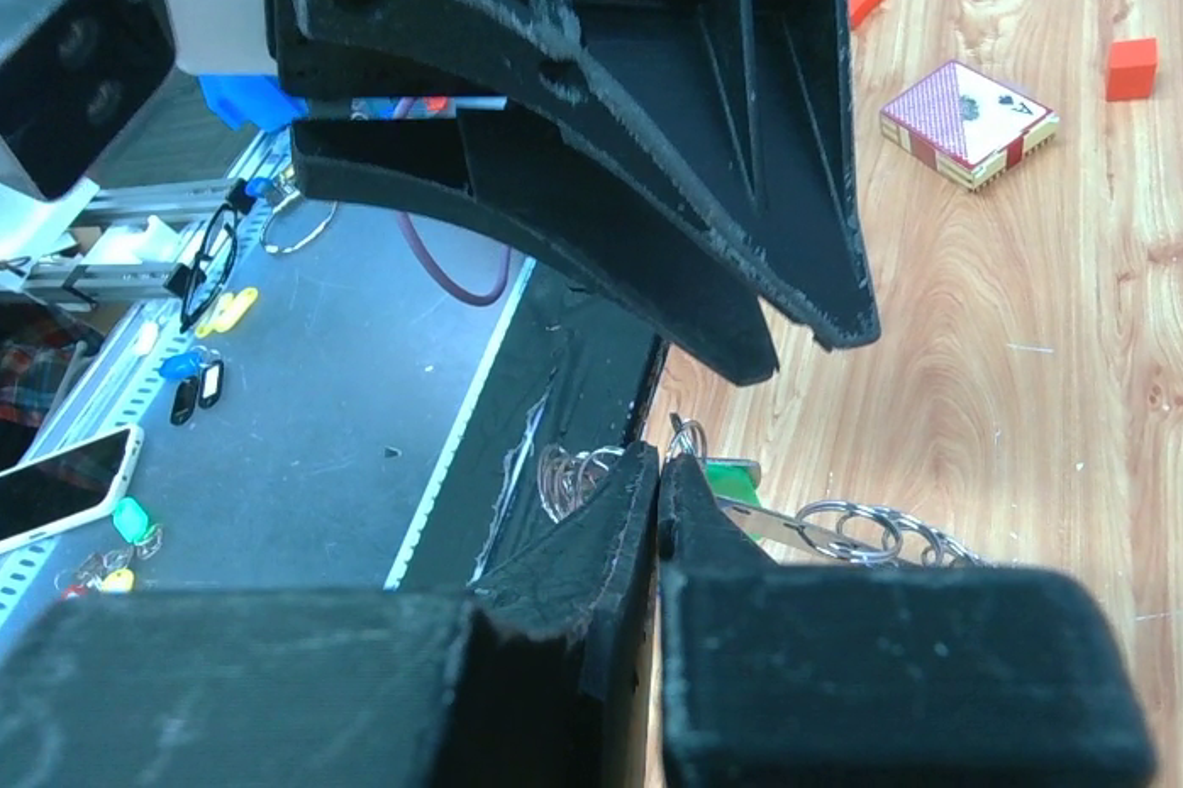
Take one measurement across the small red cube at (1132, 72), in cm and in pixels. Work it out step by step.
Physical size ≈ 3.6 cm
Edges: (1132, 39), (1132, 100)
Size in the image = 100 - 39 = 61 px
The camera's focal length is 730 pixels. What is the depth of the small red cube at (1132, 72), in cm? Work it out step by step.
Depth = focal length · physical size / size in the image = 730 · 3.6 / 61 = 43.1 cm
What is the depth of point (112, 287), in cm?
73.3
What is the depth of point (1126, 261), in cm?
39.8
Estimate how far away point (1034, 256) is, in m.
0.419
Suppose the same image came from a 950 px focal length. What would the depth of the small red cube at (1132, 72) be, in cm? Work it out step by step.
Depth = focal length · physical size / size in the image = 950 · 3.6 / 61 = 56.1 cm
